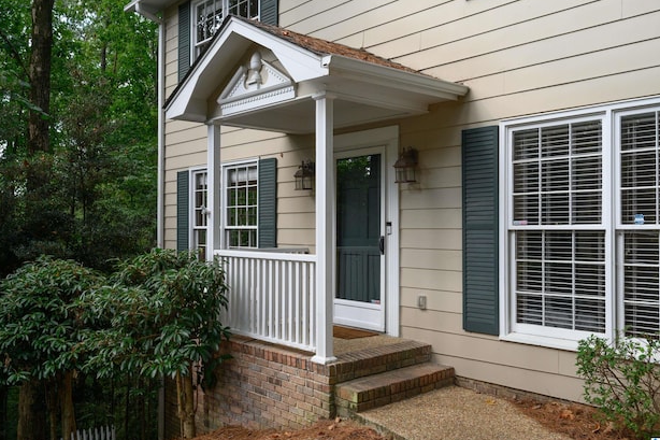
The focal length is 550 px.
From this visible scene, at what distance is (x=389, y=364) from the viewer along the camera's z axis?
4.73 meters

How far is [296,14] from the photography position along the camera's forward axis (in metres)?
6.84

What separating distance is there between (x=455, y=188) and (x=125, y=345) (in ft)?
10.5

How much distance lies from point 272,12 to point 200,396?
480cm

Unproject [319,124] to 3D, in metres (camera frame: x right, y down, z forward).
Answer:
(-0.08, -0.78, 4.46)

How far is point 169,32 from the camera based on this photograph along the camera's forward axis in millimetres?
9167

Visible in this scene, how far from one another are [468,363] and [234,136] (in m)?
4.59

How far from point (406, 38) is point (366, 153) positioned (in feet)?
4.02

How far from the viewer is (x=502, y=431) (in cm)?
373

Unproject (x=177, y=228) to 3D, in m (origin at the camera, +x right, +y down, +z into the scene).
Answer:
(-2.45, 0.14, 8.88)

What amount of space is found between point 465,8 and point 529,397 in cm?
342

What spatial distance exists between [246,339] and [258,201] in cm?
239

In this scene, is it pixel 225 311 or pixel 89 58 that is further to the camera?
pixel 89 58

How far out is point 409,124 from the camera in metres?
5.38

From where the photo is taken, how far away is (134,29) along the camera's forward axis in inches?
599

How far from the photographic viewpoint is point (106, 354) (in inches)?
189

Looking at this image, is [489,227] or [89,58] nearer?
[489,227]

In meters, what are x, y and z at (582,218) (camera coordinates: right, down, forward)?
(1.93, -0.01, 4.20)

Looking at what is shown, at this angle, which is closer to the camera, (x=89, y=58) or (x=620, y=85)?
(x=620, y=85)

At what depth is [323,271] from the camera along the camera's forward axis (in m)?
4.38

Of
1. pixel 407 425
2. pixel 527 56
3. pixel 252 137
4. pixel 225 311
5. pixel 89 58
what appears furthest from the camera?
pixel 89 58

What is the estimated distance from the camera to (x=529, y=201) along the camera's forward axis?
4518 millimetres

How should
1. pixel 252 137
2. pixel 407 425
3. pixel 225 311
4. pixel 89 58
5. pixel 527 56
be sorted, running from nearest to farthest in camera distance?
pixel 407 425 → pixel 527 56 → pixel 225 311 → pixel 252 137 → pixel 89 58
